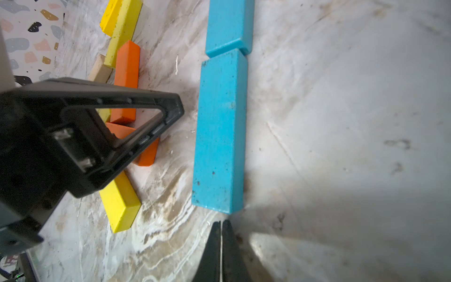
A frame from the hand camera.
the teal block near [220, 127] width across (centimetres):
3
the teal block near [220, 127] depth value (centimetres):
9
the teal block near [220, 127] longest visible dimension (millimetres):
87
